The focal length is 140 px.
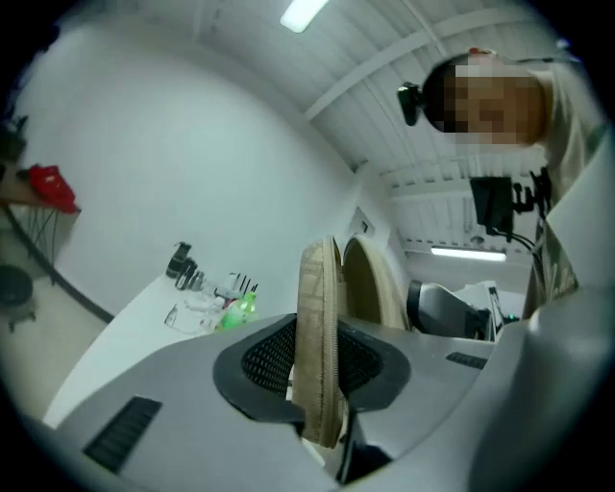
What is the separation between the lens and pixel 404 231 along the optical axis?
2.630m

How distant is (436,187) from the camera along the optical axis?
1.402 metres

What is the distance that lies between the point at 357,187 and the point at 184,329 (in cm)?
189.4

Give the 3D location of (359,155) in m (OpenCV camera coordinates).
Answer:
(0.695, -1.192, 1.690)

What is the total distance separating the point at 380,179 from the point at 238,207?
1822mm

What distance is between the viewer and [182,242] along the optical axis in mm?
769

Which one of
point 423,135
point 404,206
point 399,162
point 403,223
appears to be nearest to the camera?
point 423,135

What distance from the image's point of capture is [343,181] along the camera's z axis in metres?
1.677

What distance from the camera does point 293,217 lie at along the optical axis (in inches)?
52.63

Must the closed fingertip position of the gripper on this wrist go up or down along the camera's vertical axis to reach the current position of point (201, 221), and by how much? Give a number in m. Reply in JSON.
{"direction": "up", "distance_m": 0.228}

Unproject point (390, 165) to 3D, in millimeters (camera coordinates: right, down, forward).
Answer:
(1081, -1032, 1606)

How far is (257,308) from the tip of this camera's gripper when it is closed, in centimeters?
127.0

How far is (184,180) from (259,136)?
743mm

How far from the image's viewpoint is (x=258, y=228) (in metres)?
1.169

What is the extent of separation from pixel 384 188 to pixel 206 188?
213.1cm

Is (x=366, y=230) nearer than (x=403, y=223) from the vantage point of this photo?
Yes

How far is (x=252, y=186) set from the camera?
111.9 centimetres

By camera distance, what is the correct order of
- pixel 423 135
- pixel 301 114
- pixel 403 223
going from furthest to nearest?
pixel 403 223 > pixel 301 114 > pixel 423 135

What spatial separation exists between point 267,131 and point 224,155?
1.581 ft

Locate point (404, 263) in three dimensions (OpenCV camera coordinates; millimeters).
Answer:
(2235, 435, 2996)

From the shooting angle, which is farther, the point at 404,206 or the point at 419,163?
the point at 404,206

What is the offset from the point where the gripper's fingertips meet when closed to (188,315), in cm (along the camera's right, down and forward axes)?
(-56.8, 28.2, 42.7)

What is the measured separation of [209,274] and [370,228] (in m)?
1.726

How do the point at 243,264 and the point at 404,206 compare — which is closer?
the point at 243,264

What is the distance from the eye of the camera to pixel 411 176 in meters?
1.562

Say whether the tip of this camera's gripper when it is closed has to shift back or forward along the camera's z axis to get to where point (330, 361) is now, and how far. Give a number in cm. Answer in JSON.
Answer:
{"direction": "back", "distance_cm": 3.4}

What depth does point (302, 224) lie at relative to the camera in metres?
1.387
